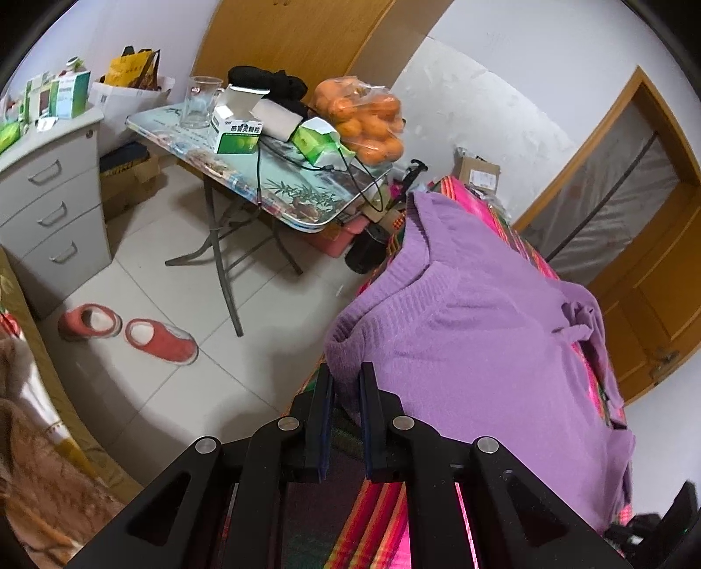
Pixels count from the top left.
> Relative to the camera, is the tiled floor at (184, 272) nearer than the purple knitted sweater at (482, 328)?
nope
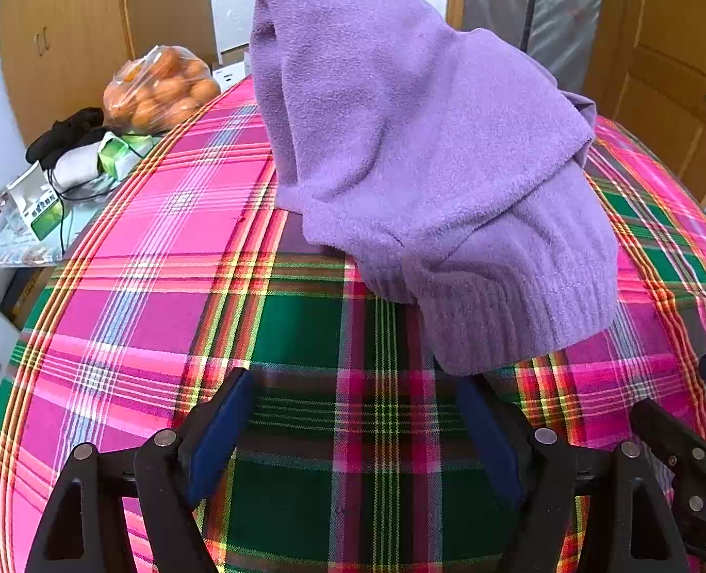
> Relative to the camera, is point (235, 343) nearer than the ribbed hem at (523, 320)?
nope
